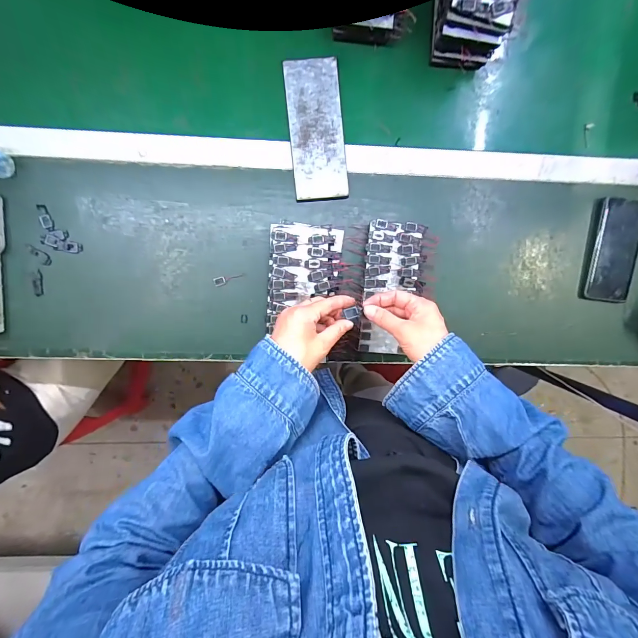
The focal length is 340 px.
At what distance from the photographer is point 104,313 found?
53.1cm

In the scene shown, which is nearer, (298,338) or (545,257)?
(298,338)

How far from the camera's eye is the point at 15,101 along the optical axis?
50.9 centimetres

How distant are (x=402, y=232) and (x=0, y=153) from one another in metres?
0.584

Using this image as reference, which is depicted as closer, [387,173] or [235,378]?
[235,378]

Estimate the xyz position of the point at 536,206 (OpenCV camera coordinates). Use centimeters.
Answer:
(34.9, -18.1, 54.8)

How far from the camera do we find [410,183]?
53.9 centimetres

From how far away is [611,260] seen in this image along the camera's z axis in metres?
0.547

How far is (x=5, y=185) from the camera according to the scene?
49.6 centimetres

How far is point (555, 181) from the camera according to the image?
536mm

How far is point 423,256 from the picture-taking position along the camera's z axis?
521mm

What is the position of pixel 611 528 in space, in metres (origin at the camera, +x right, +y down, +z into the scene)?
(0.253, 0.181, 0.295)

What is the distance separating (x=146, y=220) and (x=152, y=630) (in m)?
0.494

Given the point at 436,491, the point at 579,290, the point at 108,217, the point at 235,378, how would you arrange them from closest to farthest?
the point at 436,491 < the point at 235,378 < the point at 108,217 < the point at 579,290

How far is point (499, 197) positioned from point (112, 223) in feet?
1.996

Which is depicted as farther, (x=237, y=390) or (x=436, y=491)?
(x=237, y=390)

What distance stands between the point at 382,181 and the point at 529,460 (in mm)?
420

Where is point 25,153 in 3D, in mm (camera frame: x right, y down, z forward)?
(-423, -239, 491)

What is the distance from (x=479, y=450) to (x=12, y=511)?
5.325 feet

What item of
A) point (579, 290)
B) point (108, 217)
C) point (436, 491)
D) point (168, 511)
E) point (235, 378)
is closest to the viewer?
point (436, 491)

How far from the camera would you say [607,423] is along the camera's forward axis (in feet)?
4.306

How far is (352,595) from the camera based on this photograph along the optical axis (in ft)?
0.551

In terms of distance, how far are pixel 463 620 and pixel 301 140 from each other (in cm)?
55.0
